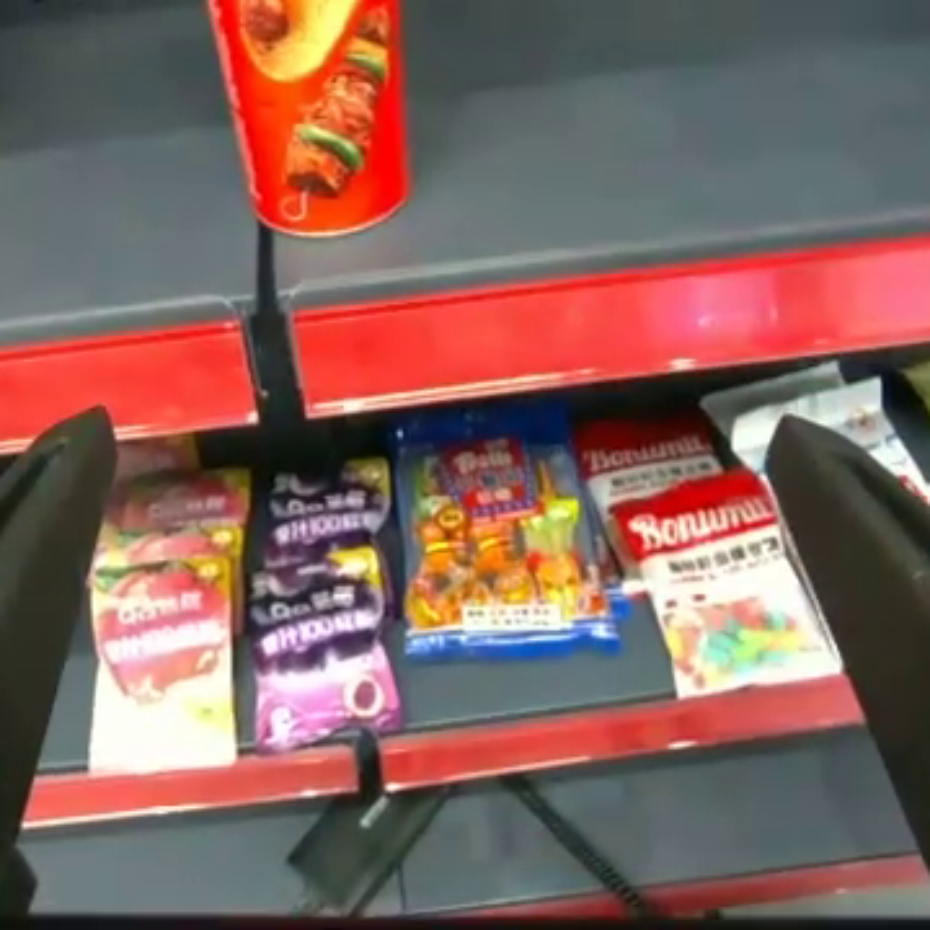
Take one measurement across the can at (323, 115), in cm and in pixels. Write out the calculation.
True span ≈ 6.2 cm
Edge pixels: (237, 120), (405, 111)
Apparent span = √((405 - 237)² + (120 - 111)²) = 168 px
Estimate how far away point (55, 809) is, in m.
0.648
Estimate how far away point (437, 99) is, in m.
0.396
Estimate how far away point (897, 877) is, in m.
0.948
